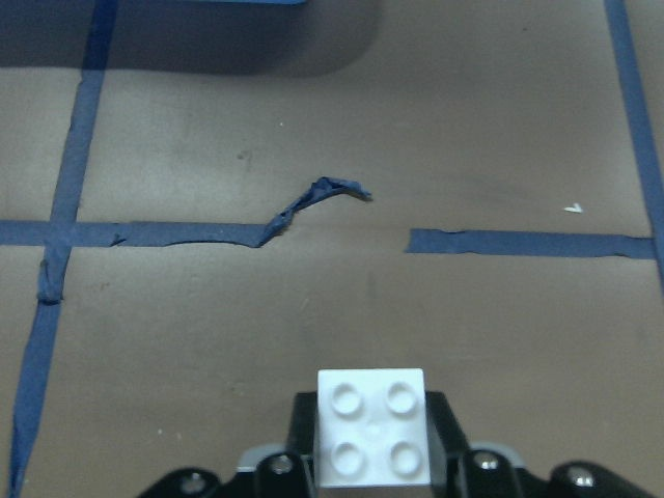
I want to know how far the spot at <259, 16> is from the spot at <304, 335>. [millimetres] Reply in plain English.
Approximately 146 mm.

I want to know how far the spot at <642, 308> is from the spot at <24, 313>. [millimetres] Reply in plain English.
Approximately 234 mm.

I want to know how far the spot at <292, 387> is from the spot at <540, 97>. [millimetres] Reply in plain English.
Approximately 164 mm.

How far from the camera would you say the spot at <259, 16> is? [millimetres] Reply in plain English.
Around 220 mm.

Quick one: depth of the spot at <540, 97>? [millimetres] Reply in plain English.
Maybe 215 mm.

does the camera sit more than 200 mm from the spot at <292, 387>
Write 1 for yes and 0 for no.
0

